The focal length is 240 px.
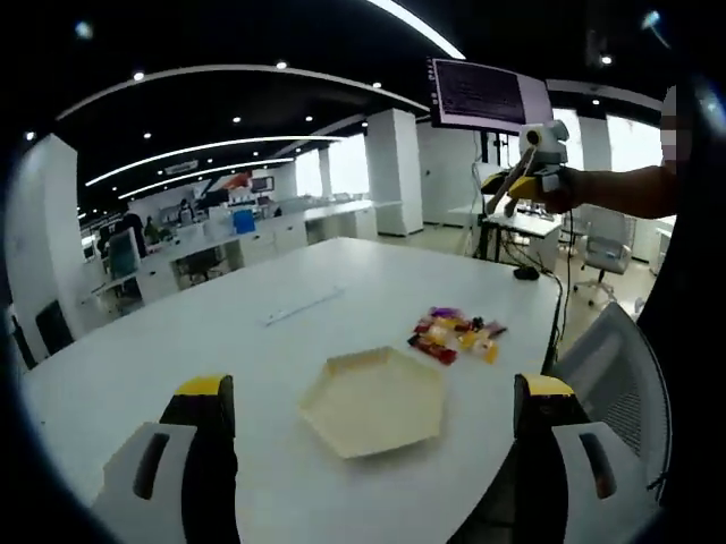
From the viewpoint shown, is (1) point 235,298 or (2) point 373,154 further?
(2) point 373,154

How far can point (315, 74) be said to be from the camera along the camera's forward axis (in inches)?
88.63

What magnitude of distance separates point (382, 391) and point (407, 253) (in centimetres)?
74.8

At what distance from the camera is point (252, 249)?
2.237m

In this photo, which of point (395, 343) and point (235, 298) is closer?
point (395, 343)

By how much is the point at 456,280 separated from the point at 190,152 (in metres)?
6.177

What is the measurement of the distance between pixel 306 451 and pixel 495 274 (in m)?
0.737

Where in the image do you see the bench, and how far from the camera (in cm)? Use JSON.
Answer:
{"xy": [227, 329], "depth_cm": 54.7}

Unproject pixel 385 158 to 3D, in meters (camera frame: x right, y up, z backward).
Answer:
(0.249, 2.270, -4.262)

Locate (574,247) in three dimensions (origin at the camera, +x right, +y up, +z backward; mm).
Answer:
(3571, 485, -3092)

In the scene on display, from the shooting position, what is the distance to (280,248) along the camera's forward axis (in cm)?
246.4

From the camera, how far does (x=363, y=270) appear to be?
34.52 inches

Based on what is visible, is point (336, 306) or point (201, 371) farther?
point (336, 306)

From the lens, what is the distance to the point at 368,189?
5258 millimetres

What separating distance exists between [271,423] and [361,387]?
157 mm

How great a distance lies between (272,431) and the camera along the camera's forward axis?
277 mm

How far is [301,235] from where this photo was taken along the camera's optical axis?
260.4 centimetres

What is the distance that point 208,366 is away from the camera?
40.4 cm
